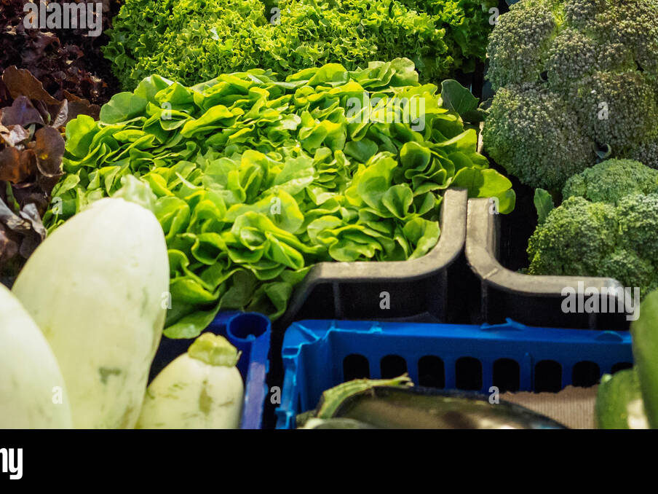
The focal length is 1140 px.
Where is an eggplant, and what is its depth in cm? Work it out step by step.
Pixel: (421, 408)
Endpoints: (301, 415), (565, 427)
Span in the image = √((565 - 301)² + (427 - 415)²) = 264 px
Actual span ≈ 18.0 cm
Distance from the camera = focal length · actual span / span in the image = 1140 · 18.0 / 264 = 77.7 cm
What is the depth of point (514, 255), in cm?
106.4
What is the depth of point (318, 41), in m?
1.105
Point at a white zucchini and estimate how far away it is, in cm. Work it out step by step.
Pixel: (101, 307)
Endpoints: (99, 200), (102, 428)
Span in the image = √((102 - 99)² + (428 - 200)²) = 228 px
Actual span ≈ 14.8 cm
Distance from the camera = focal length · actual span / span in the image = 1140 · 14.8 / 228 = 74.0 cm
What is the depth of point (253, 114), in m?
1.020
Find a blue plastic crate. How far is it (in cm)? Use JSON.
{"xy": [448, 358], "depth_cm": 87.9}
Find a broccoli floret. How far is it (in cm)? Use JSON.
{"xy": [607, 77], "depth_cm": 97.9}
